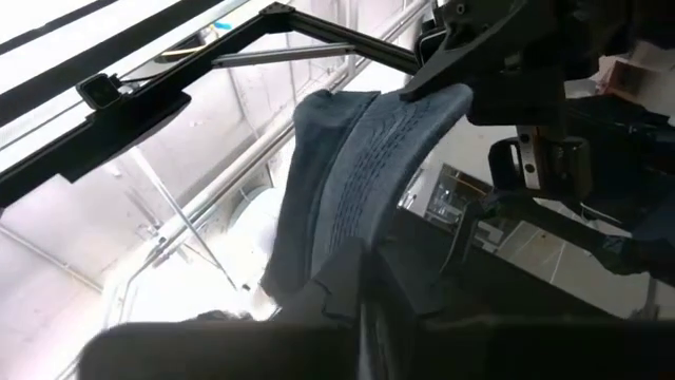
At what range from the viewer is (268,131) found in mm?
2977

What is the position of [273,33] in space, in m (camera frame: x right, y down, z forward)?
(-0.138, -0.361, 0.771)

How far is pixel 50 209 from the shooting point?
1.96m

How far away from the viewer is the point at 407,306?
0.07 metres

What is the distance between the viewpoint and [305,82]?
3.12 meters

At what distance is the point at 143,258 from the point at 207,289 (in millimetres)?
746

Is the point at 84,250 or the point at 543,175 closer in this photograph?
the point at 543,175

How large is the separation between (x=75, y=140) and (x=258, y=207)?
2.59 metres

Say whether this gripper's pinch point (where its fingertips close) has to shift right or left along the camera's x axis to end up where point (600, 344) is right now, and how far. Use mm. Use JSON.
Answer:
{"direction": "right", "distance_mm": 17}

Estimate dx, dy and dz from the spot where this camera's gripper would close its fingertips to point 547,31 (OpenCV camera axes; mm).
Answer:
(88, -93, 47)

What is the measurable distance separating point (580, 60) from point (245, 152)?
2.64 metres

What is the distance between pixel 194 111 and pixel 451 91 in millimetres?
2461

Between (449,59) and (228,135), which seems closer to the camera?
(449,59)

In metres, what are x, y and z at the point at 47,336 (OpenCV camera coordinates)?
(-1.958, 0.981, 2.310)

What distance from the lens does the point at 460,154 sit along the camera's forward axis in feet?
14.29

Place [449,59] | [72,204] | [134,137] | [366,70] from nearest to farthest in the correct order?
[449,59] → [134,137] → [72,204] → [366,70]

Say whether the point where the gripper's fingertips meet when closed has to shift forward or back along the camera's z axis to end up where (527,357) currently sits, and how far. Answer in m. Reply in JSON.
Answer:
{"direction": "back", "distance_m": 0.073}

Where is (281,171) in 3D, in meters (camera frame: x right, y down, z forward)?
(-0.523, -0.205, 3.337)

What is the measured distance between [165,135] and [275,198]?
1196 mm

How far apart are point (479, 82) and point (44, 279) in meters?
2.82

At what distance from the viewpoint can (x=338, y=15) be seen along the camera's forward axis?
294.6 centimetres

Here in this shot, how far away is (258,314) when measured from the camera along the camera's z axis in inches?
129.75

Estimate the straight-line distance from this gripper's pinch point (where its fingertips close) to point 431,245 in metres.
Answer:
2.35

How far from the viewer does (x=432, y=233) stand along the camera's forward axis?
2.38m

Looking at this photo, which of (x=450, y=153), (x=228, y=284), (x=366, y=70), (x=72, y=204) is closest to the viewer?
(x=72, y=204)

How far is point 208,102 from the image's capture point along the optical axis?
239.1 centimetres

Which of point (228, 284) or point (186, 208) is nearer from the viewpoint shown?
point (186, 208)
